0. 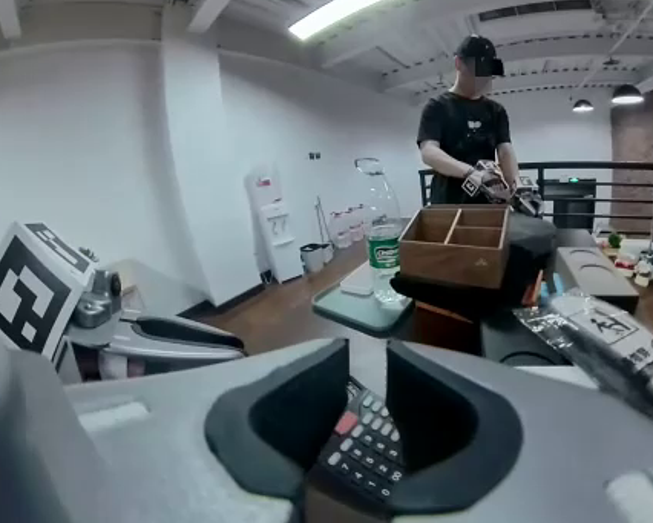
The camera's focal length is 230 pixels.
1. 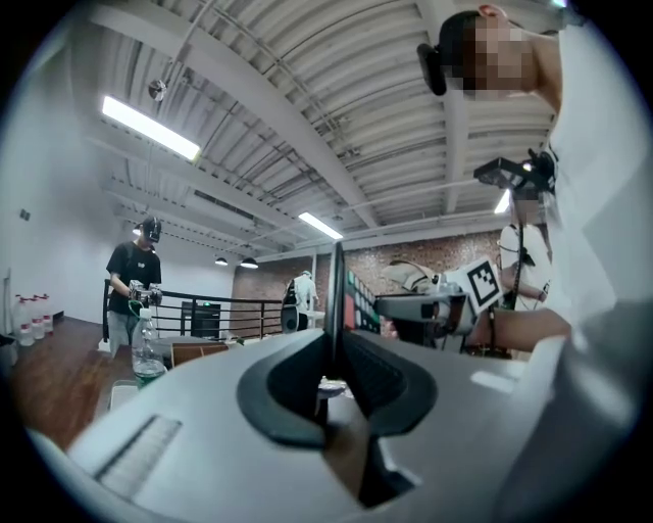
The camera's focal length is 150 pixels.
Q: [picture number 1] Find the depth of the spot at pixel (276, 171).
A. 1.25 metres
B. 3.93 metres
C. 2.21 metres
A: C
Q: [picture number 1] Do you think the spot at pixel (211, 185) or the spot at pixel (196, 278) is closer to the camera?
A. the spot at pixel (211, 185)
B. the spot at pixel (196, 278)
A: A
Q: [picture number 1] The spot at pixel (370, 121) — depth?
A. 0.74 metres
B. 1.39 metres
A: B
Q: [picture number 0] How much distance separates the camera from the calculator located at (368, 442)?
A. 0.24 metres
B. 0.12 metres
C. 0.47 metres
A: A
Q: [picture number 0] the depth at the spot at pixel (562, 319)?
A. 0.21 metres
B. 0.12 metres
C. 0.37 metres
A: A
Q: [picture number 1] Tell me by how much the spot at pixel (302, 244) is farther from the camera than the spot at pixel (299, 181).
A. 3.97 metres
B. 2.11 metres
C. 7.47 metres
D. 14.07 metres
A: B
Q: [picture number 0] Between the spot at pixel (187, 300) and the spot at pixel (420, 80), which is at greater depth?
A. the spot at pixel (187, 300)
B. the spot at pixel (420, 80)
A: B
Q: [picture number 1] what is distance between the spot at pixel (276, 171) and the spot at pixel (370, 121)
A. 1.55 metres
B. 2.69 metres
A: A
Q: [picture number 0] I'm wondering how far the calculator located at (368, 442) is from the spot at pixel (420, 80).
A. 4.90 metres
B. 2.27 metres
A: A
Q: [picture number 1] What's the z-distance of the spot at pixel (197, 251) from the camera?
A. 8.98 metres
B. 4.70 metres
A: B
